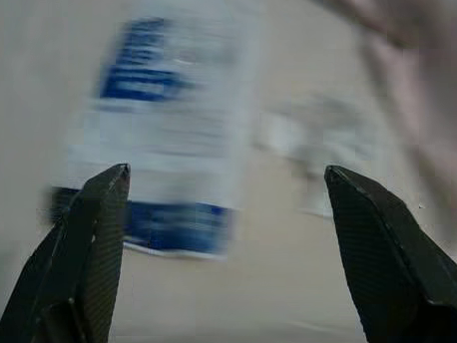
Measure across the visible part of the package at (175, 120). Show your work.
Real span ≈ 17.2 cm
Opposite edges: (86, 106), (247, 133)
Span in pixels = √((247 − 86)² + (133 − 106)²) = 163 px
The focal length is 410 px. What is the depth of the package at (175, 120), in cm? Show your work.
Distance = focal length × real span ÷ span in pixels = 410 × 17.2 ÷ 163 = 43.3 cm
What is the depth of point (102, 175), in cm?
10.3
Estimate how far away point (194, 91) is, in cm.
42.3
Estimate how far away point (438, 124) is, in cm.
37.9
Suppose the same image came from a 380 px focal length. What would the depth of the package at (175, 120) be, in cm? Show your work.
Distance = focal length × real span ÷ span in pixels = 380 × 17.2 ÷ 163 = 40.1 cm
